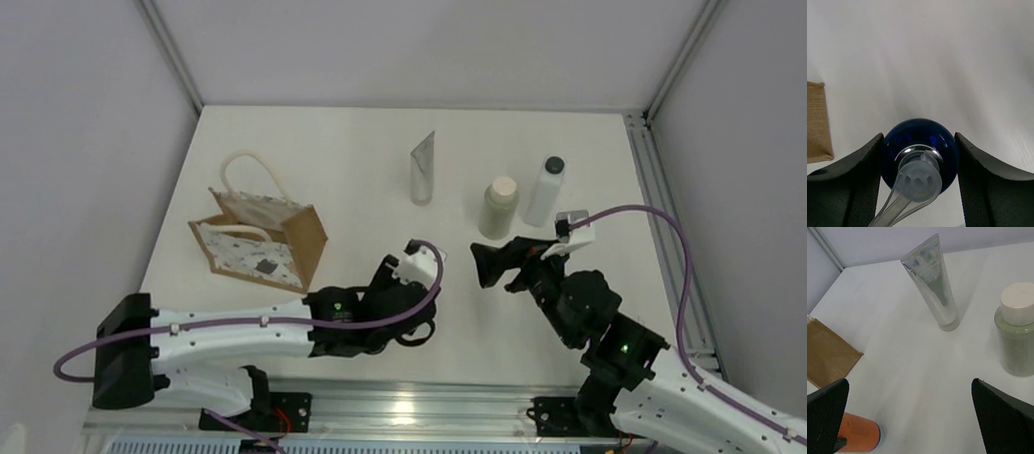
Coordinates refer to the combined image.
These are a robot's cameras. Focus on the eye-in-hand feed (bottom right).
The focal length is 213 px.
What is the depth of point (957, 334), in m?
0.458
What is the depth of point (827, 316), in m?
0.744
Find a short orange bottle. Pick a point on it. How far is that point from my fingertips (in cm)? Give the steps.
Where the fingertips would meet: pixel (909, 382), depth ≈ 14.9 cm
Short orange bottle: pixel (856, 432), depth ≈ 32.5 cm
Forward = object depth - fingertip depth = 32.5 - 14.9 = 17.6 cm
Right of the fingertips ≈ -8.4 cm
Down from the fingertips ≈ 9.6 cm
Distance = sqrt(forward^2 + right^2 + down^2) = sqrt(17.6^2 + (-8.4)^2 + 9.6^2) = 21.7 cm
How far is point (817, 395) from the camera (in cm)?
10.8
